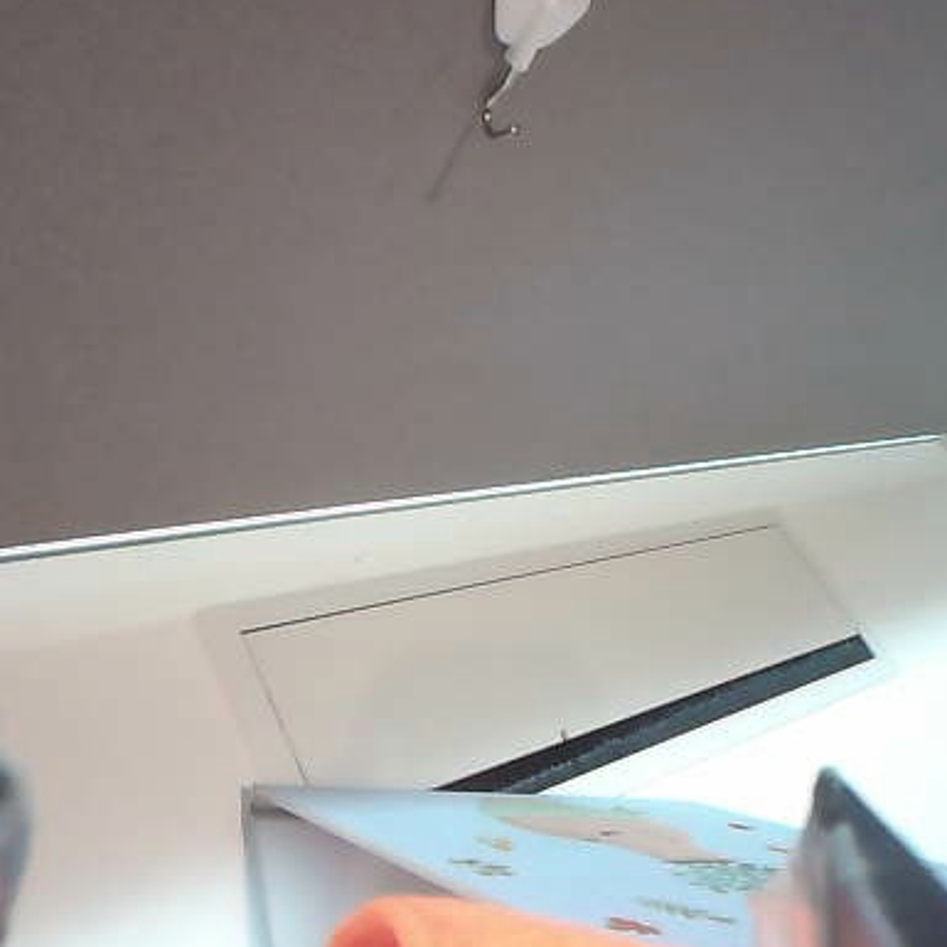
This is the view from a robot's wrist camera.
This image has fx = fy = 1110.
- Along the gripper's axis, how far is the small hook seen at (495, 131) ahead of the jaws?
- About 9.9 inches.
